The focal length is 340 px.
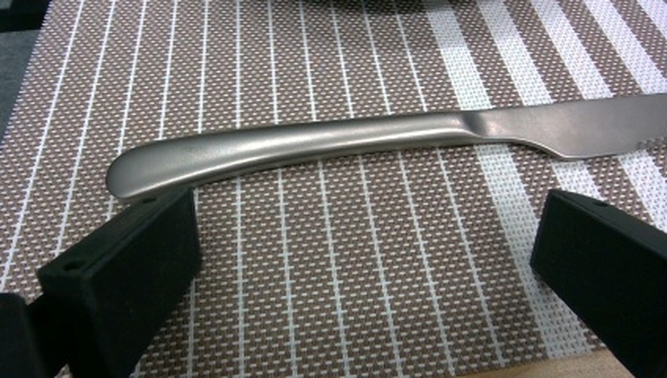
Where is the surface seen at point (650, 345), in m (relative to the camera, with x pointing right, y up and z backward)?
(0.055, -0.027, -0.060)

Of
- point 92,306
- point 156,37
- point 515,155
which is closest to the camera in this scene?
point 92,306

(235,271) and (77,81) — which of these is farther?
(77,81)

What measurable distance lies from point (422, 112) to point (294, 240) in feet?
0.20

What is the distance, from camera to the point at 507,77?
0.12 metres

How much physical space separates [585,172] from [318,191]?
8.4 centimetres

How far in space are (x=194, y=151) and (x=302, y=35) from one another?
0.208ft

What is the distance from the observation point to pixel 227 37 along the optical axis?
131 millimetres

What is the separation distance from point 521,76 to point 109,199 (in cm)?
14.4

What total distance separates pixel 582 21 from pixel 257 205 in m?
0.15

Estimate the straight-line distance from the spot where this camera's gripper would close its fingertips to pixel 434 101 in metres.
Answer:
0.05

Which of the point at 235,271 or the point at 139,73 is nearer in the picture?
the point at 235,271

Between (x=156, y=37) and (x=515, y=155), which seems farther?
(x=156, y=37)

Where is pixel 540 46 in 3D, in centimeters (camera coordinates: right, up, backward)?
(7.9, 5.5, -13.0)

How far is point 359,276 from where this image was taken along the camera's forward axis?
9.3cm

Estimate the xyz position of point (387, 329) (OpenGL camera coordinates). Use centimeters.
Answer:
(1.4, -3.6, -8.7)

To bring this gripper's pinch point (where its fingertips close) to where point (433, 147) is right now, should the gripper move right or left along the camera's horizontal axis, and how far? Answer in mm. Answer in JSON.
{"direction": "right", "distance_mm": 22}

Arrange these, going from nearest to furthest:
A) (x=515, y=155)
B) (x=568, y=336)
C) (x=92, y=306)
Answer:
(x=92, y=306) → (x=568, y=336) → (x=515, y=155)

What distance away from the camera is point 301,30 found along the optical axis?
13.2 centimetres

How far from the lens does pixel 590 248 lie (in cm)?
6.9

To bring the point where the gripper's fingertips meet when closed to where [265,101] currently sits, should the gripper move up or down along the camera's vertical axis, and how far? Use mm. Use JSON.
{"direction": "up", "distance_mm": 38}

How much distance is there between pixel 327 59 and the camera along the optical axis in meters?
0.13

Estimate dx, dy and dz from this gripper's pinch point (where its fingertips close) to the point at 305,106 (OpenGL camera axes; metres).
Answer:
(-0.019, 0.036, -0.003)

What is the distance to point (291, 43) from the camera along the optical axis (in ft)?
0.42

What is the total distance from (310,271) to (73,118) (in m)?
0.10

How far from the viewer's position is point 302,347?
86 mm

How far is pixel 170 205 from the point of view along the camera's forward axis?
73 millimetres
